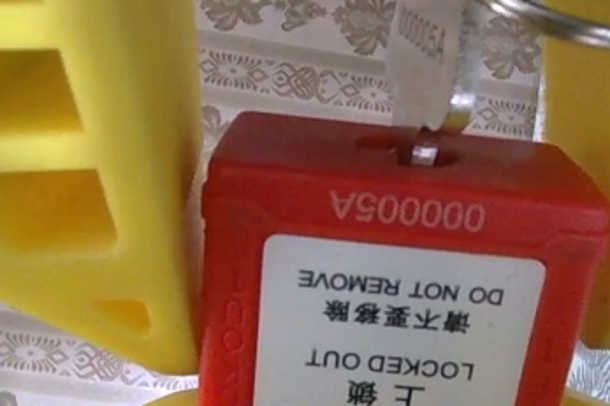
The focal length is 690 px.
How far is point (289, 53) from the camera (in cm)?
65.0
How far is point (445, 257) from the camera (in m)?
0.06
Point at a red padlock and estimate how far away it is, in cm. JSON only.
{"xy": [391, 304], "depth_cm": 6.5}
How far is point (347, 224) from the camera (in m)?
0.06
